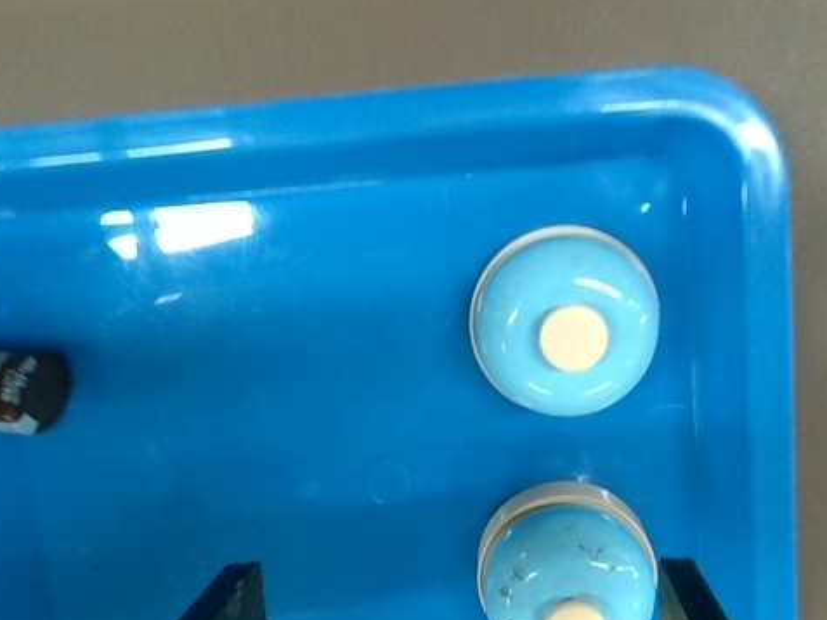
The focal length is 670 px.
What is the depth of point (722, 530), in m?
0.233
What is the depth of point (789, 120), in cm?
22.8
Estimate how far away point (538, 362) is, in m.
0.201
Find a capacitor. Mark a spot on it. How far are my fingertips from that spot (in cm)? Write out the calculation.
Where the fingertips would meet: pixel (460, 572), depth ≈ 16.4 cm
Capacitor: pixel (0, 388), depth ≈ 21.1 cm
Ahead = object depth - fingertip depth = 21.1 - 16.4 = 4.7 cm
Right of the fingertips ≈ -14.9 cm
Down from the fingertips ≈ -4.0 cm
Total distance = sqrt(ahead^2 + right^2 + down^2) = sqrt(4.7^2 + (-14.9)^2 + (-4.0)^2) = 16.1 cm
